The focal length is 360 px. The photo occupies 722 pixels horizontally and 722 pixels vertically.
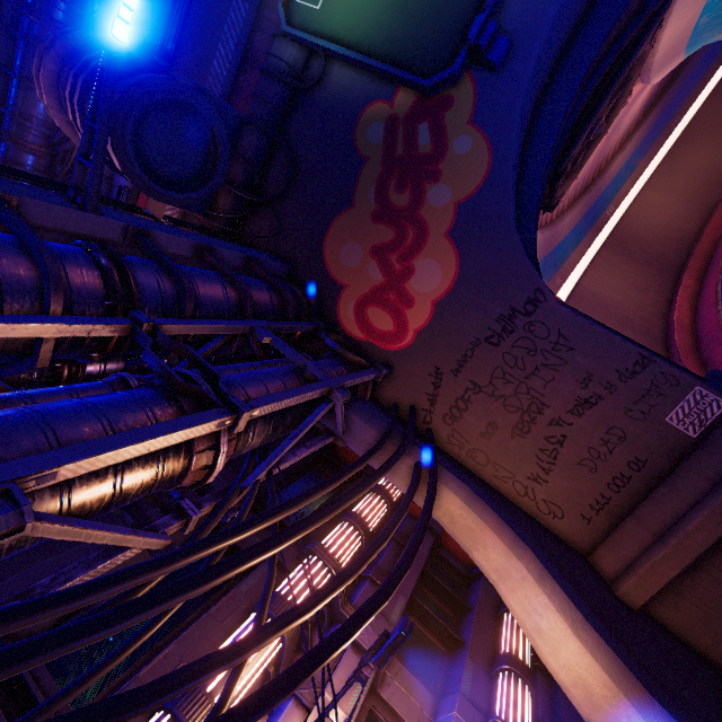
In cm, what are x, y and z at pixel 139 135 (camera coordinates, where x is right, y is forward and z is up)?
(-490, 797, 497)

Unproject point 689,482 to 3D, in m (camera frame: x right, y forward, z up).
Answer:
(6.65, 7.30, -2.45)

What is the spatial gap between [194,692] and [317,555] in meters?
3.25

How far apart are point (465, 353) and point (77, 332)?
306 inches

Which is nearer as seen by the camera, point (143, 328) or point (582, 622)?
point (143, 328)

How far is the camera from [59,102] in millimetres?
10453

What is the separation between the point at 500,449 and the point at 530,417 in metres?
1.09

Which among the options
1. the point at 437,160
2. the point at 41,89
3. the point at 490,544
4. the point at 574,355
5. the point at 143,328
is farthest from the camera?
the point at 41,89

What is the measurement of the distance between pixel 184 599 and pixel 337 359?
6.57m

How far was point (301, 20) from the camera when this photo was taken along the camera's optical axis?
9.61m

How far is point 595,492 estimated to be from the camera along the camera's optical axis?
823 centimetres

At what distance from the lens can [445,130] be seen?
893cm

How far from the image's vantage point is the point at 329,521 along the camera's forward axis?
974cm

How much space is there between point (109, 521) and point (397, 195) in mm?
9794

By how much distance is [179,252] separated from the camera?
7.69 metres

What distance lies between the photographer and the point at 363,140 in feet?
32.3

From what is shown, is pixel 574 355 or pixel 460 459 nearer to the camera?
pixel 574 355

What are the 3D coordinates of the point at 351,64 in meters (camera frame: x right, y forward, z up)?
(-0.25, 9.39, 7.70)

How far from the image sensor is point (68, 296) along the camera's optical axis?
485 cm

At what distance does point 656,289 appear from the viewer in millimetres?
28359

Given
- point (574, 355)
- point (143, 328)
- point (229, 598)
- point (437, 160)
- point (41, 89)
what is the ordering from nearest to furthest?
point (143, 328) → point (229, 598) → point (574, 355) → point (437, 160) → point (41, 89)

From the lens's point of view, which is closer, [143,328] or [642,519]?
[143,328]

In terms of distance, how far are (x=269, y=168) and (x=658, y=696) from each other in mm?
14307
